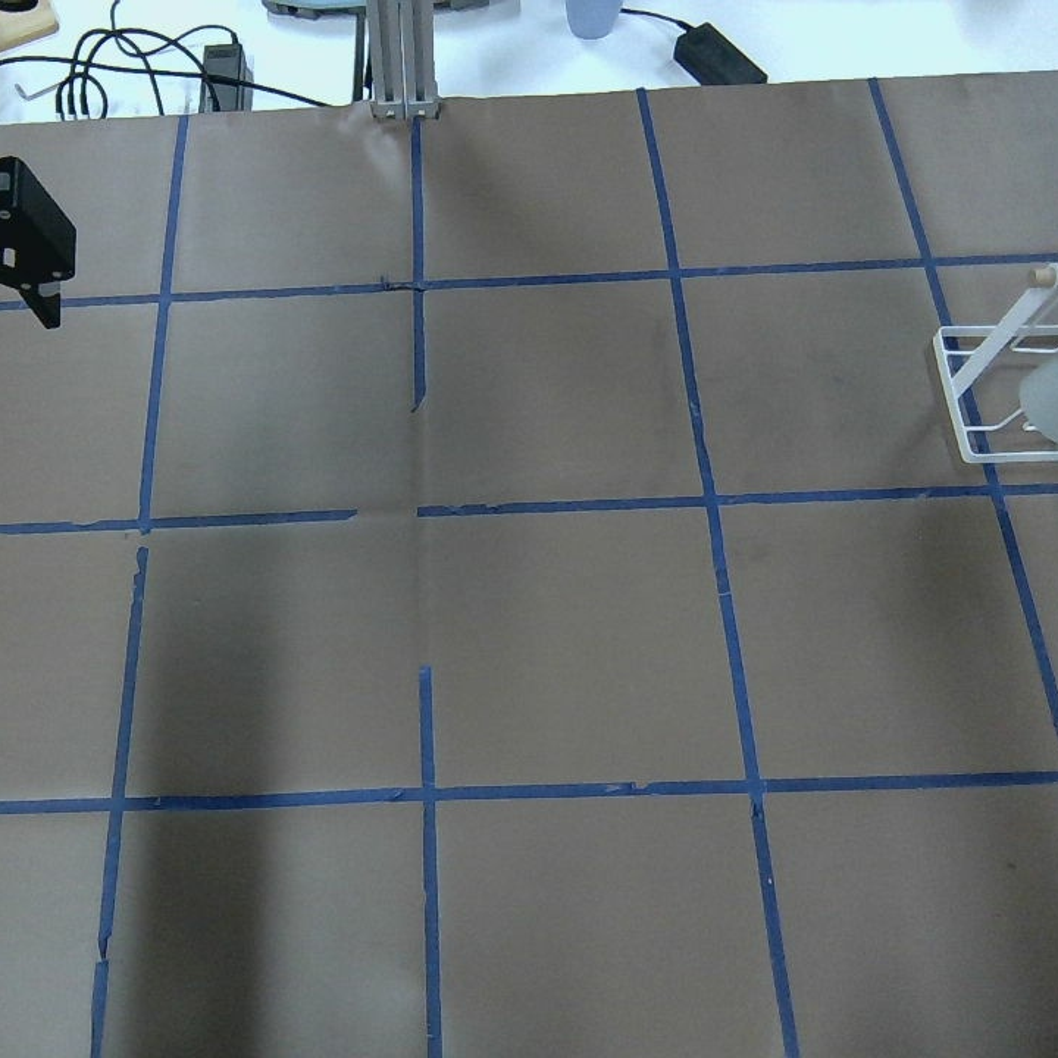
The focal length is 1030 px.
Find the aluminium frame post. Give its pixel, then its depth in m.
(401, 33), 0.971 m
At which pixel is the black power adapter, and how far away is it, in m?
(709, 58), 1.155 m
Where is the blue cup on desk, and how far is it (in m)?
(591, 19), 1.185 m
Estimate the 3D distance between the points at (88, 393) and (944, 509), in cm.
75.9
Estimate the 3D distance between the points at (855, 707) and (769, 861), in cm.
14.2
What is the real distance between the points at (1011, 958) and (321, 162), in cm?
90.9
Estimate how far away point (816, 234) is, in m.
0.982
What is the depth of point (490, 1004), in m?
0.718
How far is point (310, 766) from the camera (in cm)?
79.7
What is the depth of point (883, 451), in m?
0.883
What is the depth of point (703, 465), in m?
0.890
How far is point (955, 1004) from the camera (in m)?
0.713
